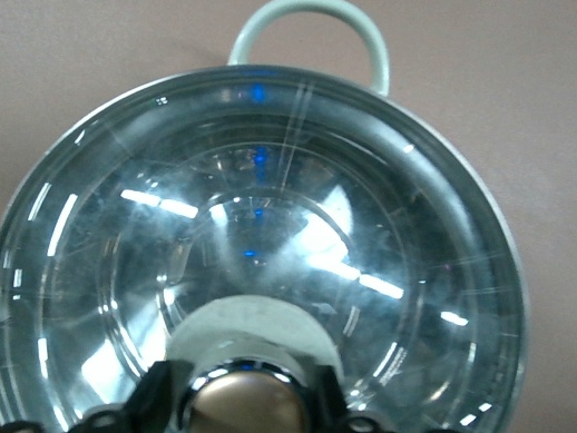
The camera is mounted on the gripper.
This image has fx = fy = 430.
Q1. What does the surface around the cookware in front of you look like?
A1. It is a plain, brownish-pink surface.

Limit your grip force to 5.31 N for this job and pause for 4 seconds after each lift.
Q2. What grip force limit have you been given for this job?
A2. 5.31 N

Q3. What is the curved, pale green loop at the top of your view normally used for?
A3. It is a handle, used for holding and lifting the cookware.

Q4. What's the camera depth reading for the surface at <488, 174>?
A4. 319 millimeters.

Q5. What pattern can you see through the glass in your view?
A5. There are concentric rings with bright white reflections scattered over them.

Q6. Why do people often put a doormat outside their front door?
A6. It lets people wipe dirt and water off their shoes before they go inside.

